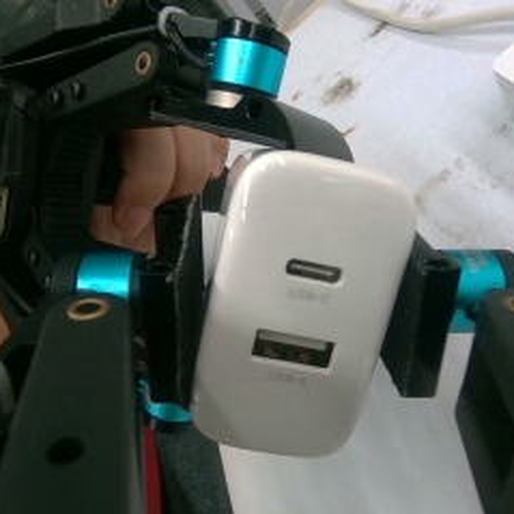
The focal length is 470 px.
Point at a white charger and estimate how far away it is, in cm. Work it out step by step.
Pixel: (300, 293)
Edges: (272, 452), (331, 157)
Span in the image = √((331 - 272)² + (452 - 157)²) = 301 px
Actual span ≈ 6.1 cm
Depth = focal length · actual span / span in the image = 470 · 6.1 / 301 = 9.5 cm
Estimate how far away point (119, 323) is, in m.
0.071
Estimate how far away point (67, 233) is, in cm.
14.8
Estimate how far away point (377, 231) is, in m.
0.089
